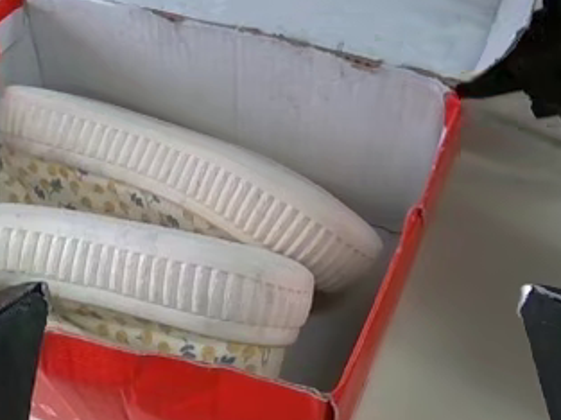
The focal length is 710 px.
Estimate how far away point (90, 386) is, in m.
0.20
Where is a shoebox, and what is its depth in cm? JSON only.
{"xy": [305, 33], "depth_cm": 26.0}
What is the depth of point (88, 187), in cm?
25.5
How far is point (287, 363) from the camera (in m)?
0.26
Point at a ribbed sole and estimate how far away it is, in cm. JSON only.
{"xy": [241, 191], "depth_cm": 23.4}
